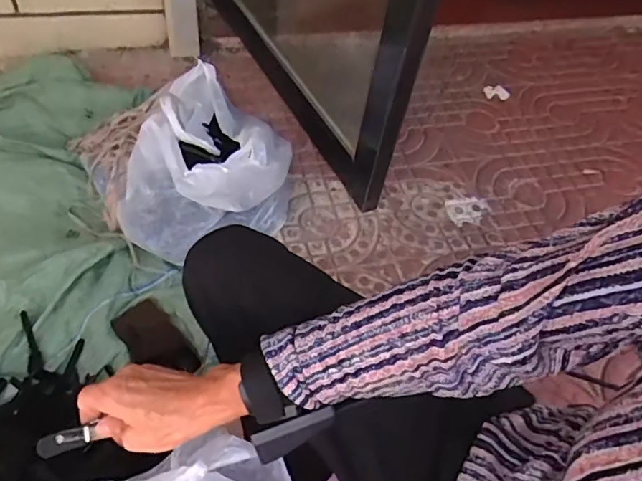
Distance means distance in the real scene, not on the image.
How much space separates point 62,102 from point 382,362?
1054mm

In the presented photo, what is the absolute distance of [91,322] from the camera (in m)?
0.842

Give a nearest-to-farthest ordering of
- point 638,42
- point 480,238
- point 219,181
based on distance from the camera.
point 219,181
point 480,238
point 638,42

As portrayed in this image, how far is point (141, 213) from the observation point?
2.968 ft

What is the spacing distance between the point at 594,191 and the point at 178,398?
1252mm

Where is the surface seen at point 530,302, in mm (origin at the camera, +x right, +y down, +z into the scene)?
(121, 36, 304)

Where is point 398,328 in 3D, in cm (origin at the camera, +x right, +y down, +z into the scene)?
(5.3, 6.1, 36.1)

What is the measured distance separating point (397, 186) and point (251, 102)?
1.532 feet

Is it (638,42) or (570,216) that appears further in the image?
(638,42)

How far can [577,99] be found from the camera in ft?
5.389

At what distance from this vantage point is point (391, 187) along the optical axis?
3.954 ft

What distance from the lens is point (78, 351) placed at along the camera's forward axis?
83.7 cm

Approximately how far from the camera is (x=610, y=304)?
266mm

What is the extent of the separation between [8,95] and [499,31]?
5.316 ft

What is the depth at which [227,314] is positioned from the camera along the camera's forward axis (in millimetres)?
468

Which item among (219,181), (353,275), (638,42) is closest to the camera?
(219,181)

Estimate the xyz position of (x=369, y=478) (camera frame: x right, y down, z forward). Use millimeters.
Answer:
(39, 194, 427)

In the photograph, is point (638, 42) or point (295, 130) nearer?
point (295, 130)

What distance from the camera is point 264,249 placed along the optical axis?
0.507 metres

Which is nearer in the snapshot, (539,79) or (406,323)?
(406,323)

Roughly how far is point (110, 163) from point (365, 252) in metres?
0.536

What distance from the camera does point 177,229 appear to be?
0.906 metres

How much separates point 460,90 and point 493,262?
131.5cm
